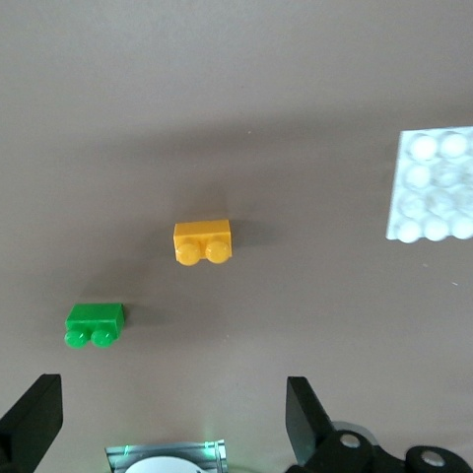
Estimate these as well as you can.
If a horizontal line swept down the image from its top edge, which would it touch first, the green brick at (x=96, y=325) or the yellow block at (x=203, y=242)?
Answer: the yellow block
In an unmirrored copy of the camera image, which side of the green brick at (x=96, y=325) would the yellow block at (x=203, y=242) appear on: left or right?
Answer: right
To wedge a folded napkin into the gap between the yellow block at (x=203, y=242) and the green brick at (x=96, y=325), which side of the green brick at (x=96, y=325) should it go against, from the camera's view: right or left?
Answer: right
